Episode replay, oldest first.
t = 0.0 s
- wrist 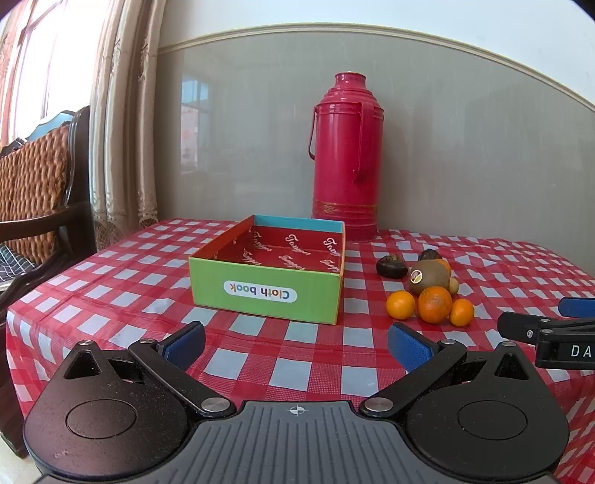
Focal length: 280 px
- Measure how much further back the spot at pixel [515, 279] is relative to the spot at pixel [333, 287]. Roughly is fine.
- The spot at pixel [515, 279] is farther by 121 mm.
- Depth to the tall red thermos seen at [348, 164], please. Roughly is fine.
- Looks like 501 mm.
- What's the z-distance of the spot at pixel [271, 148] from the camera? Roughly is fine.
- It's 662 mm away.
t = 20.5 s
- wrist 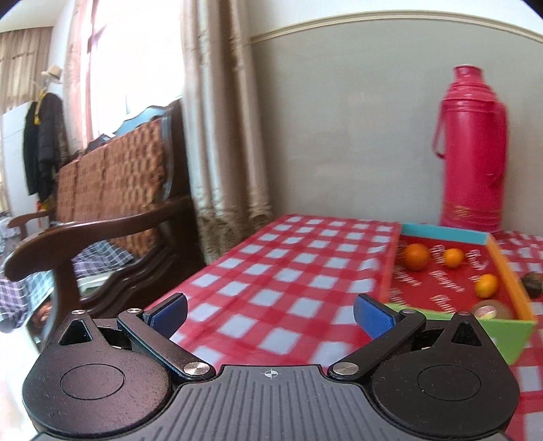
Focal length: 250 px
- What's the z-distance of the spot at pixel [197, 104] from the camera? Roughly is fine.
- About 573 mm.
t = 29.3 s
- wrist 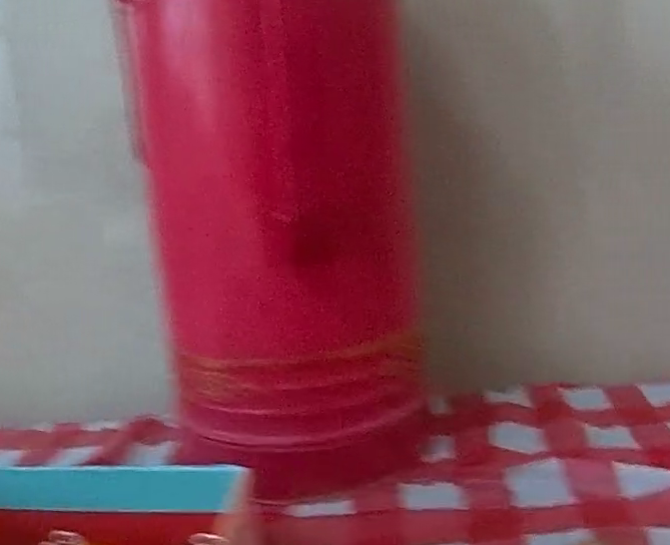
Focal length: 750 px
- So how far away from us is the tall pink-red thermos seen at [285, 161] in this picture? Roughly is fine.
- It's 316 mm away.
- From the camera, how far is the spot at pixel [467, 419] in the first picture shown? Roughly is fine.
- Roughly 48 mm from the viewpoint.
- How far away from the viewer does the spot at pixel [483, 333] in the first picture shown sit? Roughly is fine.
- Approximately 252 mm.
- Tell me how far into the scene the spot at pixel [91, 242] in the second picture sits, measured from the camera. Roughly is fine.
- It's about 459 mm away.
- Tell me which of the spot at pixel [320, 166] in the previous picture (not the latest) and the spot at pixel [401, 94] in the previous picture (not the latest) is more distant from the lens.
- the spot at pixel [320, 166] in the previous picture (not the latest)
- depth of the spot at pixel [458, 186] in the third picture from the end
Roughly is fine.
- I'd say 616 mm.
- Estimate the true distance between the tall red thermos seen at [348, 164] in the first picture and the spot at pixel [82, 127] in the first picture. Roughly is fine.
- About 778 mm apart.
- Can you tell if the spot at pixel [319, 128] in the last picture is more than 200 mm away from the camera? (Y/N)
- Y.
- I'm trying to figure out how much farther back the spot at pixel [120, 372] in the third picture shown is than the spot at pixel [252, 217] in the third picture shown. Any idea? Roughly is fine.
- The spot at pixel [120, 372] in the third picture shown is farther by 184 mm.
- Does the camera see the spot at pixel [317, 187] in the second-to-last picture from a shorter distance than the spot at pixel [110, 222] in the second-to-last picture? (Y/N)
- N.
